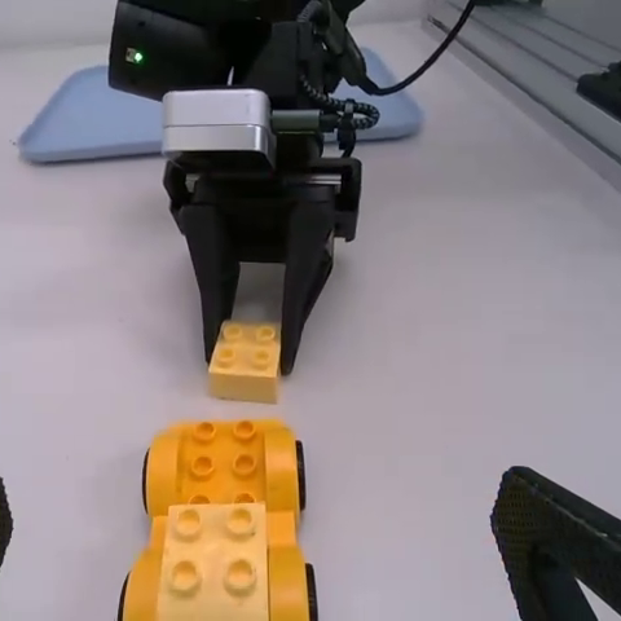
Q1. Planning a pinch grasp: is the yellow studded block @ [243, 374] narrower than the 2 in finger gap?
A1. yes

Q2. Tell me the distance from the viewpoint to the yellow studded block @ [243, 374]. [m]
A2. about 0.233 m

